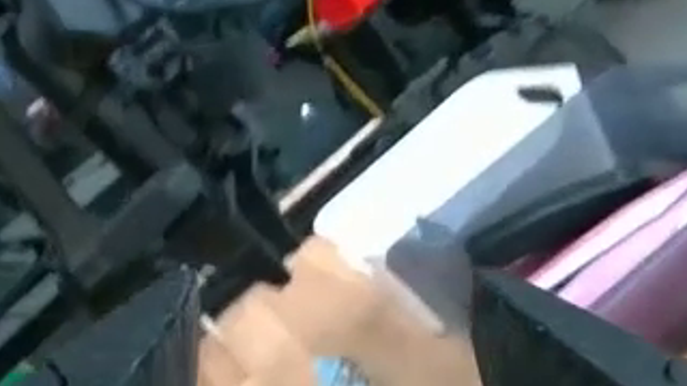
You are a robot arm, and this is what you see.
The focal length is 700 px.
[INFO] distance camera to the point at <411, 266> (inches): 17.2
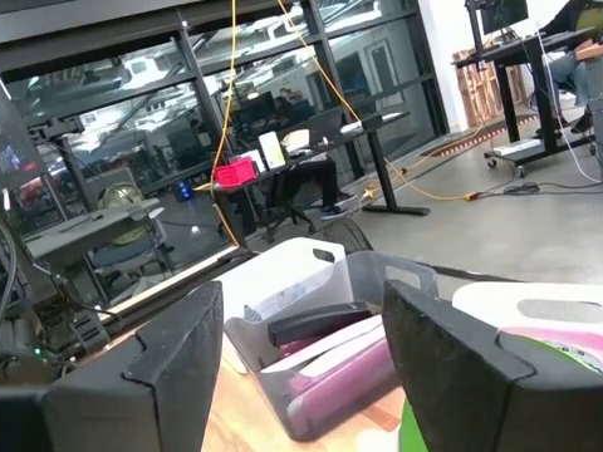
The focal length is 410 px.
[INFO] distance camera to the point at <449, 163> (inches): 173.8
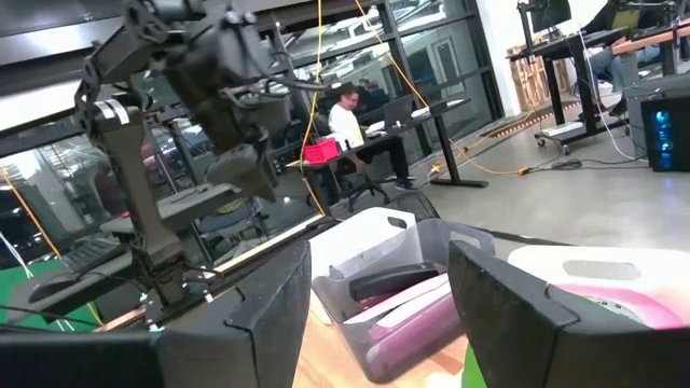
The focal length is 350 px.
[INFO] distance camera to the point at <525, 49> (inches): 127.2
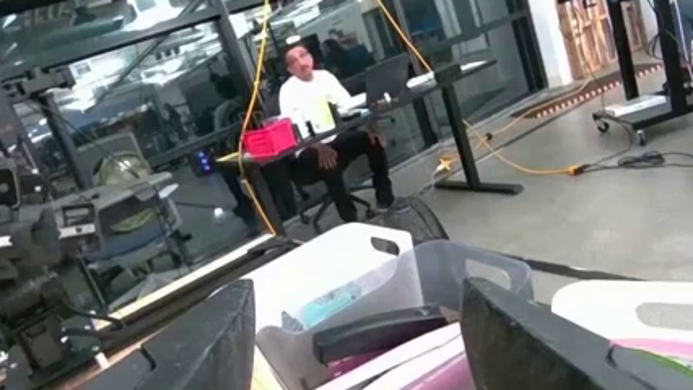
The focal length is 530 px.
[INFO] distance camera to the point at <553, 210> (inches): 113.2
